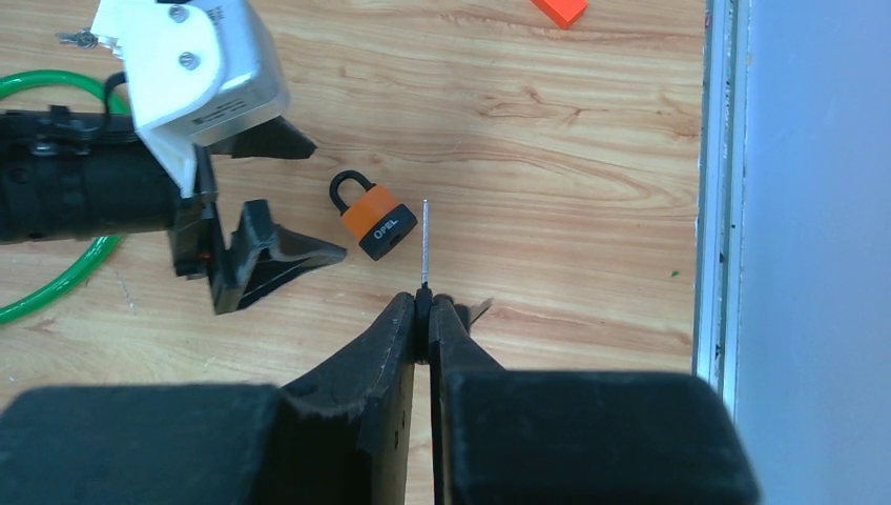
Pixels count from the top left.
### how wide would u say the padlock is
about 4.2 centimeters

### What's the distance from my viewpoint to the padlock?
about 33.9 centimeters

